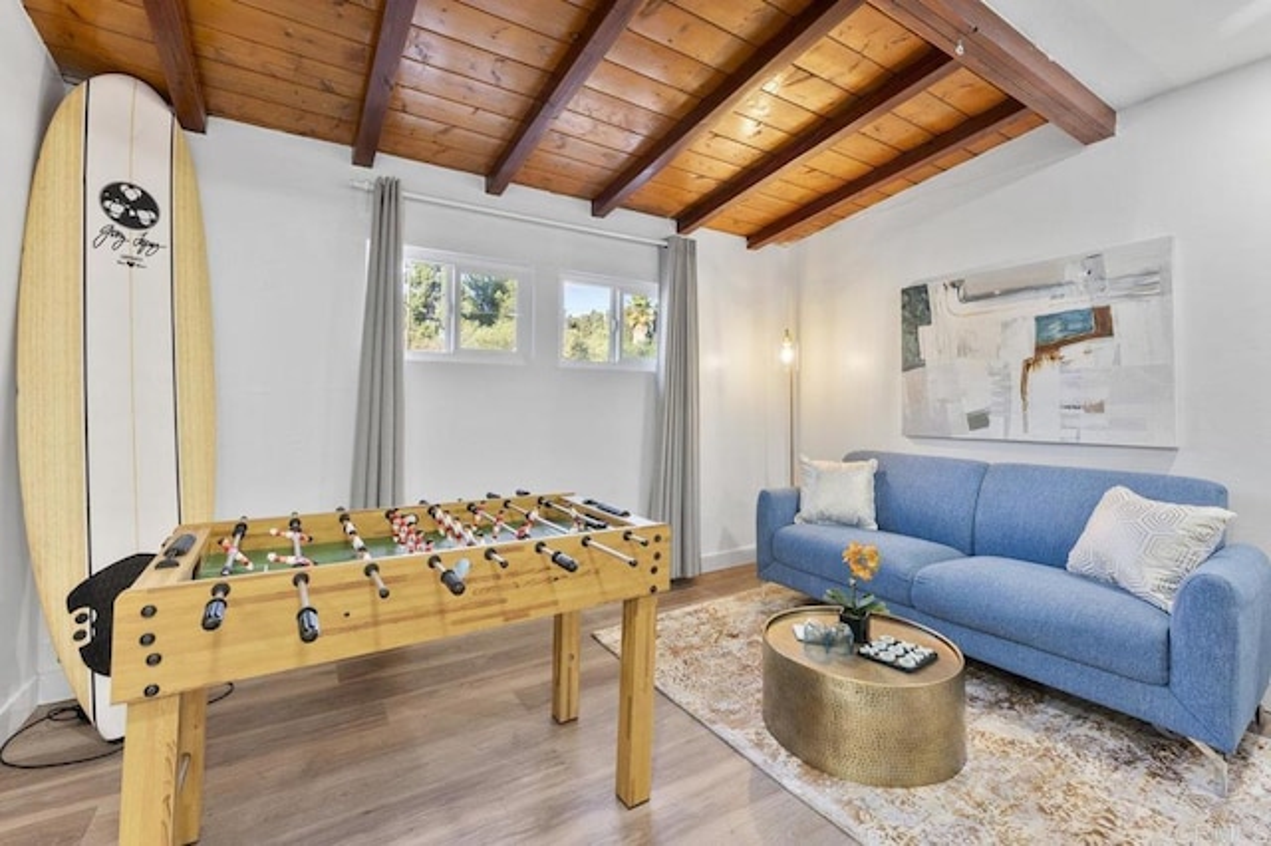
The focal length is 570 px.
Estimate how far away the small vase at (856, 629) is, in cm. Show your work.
Edge pixels: (856, 609), (856, 645)
Physical size ≈ 13.0 cm
Size in pixels = 645 − 609 = 36 px
Depth = focal length × physical size ÷ size in pixels = 570 × 13.0 ÷ 36 = 205.8 cm
